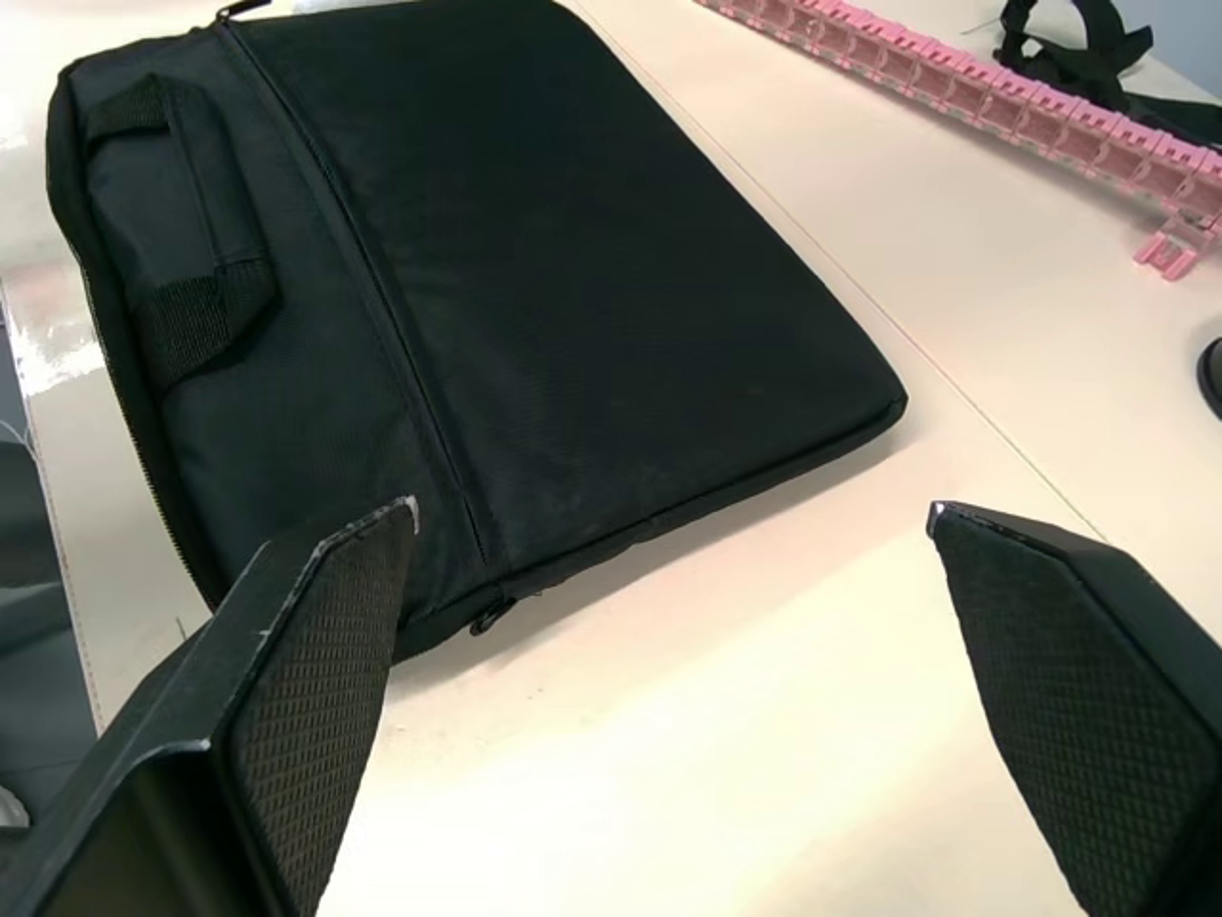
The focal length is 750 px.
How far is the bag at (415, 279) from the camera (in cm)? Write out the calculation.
True span: about 29.1 cm
Opposite edges: (126, 419), (693, 145)
Span in pixels = sqrt((693 - 126)^2 + (419 - 145)^2) = 630 px
Depth = focal length * true span / span in pixels = 750 * 29.1 / 630 = 34.6 cm
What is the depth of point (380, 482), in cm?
25.5
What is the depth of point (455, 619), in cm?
23.8
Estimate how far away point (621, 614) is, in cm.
27.7
